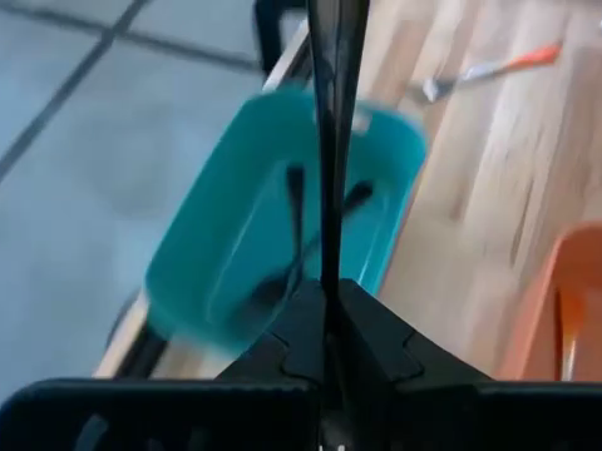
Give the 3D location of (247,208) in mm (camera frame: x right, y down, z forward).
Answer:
(-46, -15, 353)

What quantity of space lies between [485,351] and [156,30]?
1.958 meters

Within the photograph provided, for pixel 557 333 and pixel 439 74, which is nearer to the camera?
pixel 557 333

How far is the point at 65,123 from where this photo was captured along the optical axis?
1.607 m

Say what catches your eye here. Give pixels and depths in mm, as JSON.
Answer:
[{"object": "thin dark utensil", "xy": [330, 139], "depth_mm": 89}]

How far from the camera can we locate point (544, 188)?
0.346 m

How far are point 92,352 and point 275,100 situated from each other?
1171mm

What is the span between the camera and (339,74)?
86 millimetres

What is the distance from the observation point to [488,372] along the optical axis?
28.8 centimetres

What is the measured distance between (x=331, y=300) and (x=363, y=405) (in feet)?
0.079

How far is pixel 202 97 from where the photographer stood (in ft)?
5.296

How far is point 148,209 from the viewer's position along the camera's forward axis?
1.407 meters

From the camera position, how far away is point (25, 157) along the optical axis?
1.546 meters

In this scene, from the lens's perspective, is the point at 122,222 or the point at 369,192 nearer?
the point at 369,192

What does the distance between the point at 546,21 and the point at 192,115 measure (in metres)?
1.350

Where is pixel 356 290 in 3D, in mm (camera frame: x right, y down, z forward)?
(13, 15, 98)

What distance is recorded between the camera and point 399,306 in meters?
0.314

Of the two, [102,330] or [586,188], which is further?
[102,330]
